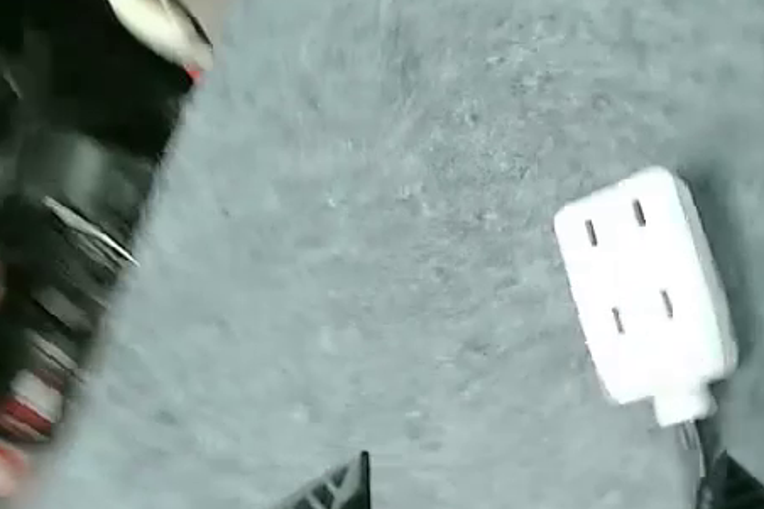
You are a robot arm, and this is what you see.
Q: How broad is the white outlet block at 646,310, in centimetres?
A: 3.3
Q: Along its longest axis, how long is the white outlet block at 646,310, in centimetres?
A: 5.9
